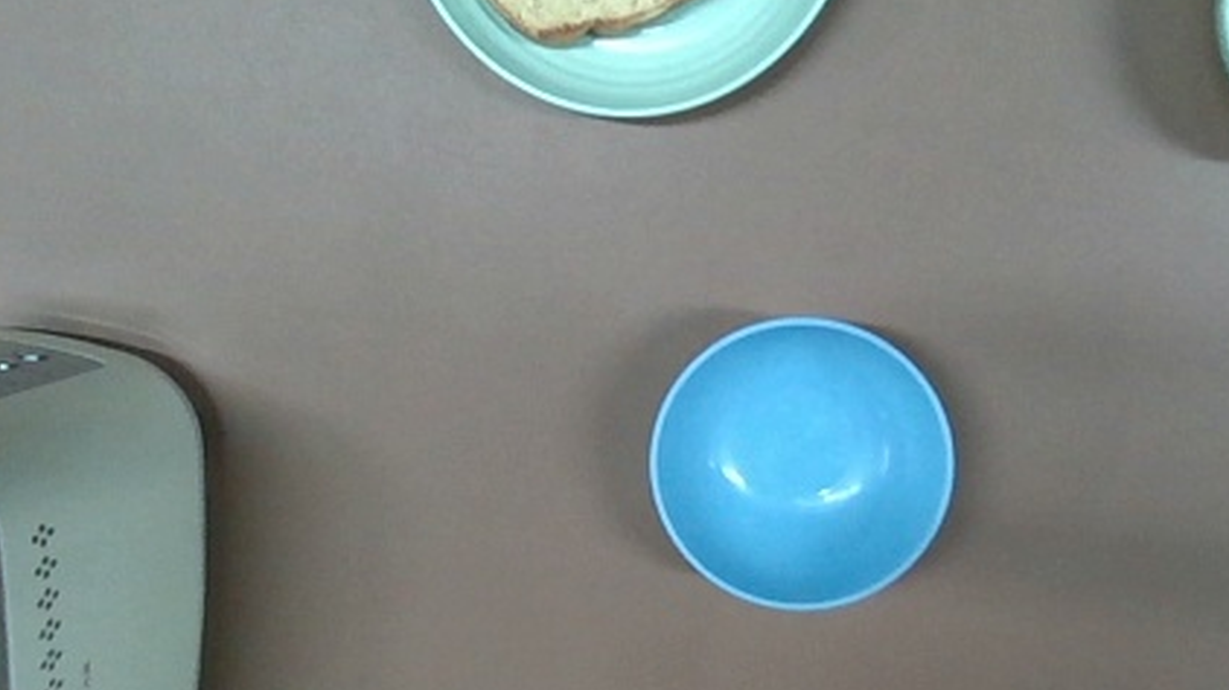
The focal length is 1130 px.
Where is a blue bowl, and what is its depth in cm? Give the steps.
Pixel: (802, 464)
Endpoints: (650, 464), (956, 464)
Size in pixels = 956 - 650 = 306 px
Actual size: about 13.8 cm
Depth = focal length * actual size / size in pixels = 1130 * 13.8 / 306 = 51.0 cm
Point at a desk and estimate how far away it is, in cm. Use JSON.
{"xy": [362, 216], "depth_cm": 54.0}
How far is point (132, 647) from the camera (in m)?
0.510
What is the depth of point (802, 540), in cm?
55.1
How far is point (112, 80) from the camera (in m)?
0.529
